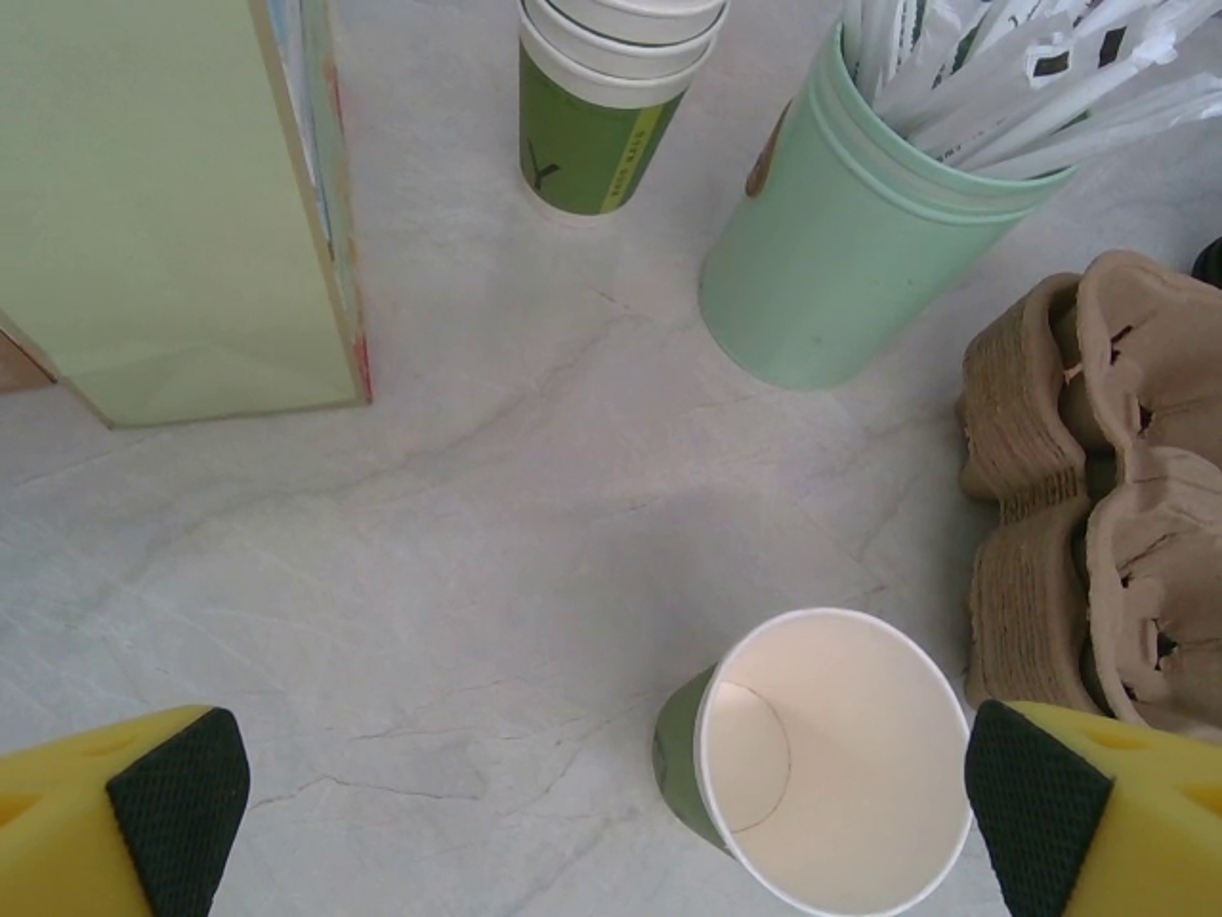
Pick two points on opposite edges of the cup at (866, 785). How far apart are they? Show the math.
Actual span: about 8.9 cm
Edges: (714, 665), (956, 857)
Span in pixels = sqrt((956 - 714)^2 + (857 - 665)^2) = 309 px
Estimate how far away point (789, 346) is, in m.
0.37
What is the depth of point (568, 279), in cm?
39.4
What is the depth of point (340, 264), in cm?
27.1
